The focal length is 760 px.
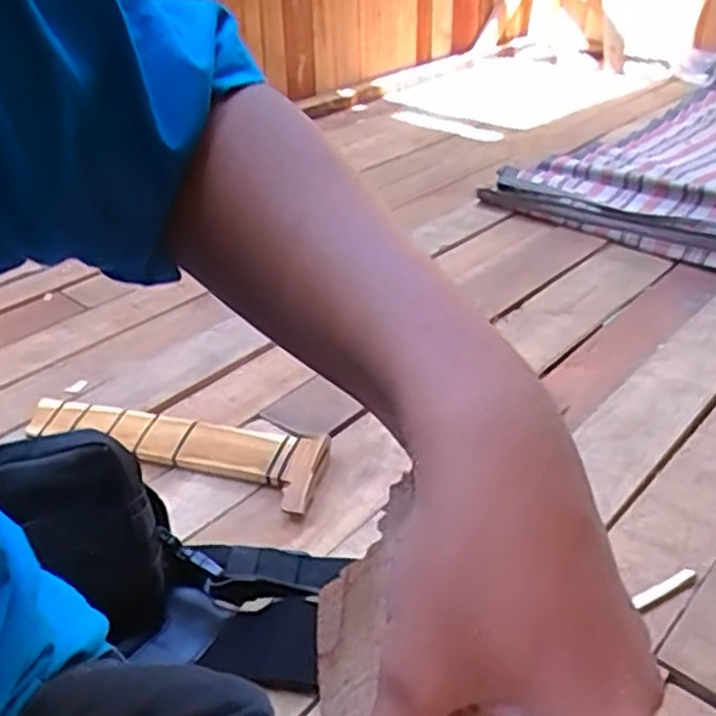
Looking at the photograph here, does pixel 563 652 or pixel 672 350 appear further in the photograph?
pixel 672 350

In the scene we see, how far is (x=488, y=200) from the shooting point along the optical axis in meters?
1.287

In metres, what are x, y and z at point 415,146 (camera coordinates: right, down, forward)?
(0.120, -0.440, 1.582)

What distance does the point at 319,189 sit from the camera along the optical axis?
0.882 ft

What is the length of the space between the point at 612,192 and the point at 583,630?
120.6 cm

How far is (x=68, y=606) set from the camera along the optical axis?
43.3 cm

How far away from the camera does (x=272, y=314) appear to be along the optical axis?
0.289m

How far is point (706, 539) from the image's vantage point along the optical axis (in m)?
0.667

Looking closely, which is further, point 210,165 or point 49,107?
point 210,165

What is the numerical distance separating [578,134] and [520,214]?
27.2 centimetres

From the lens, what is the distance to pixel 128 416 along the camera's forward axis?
0.809 meters

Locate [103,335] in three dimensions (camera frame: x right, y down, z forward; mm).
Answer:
(-331, -29, 992)

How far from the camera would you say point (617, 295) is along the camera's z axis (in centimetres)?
102.0

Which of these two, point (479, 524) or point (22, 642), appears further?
point (22, 642)

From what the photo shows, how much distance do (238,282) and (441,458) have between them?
126 mm

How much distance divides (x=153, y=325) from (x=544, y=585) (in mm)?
870

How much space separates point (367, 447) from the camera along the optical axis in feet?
2.704

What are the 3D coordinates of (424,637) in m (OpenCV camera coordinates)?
(0.017, 0.074, 0.201)

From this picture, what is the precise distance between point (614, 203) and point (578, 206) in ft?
0.386

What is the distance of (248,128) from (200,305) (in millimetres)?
731

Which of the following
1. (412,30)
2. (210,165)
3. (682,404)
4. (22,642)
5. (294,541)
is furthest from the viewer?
(412,30)

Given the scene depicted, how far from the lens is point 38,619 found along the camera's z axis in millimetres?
382

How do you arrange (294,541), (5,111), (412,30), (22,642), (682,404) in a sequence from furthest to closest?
(412,30)
(682,404)
(294,541)
(22,642)
(5,111)
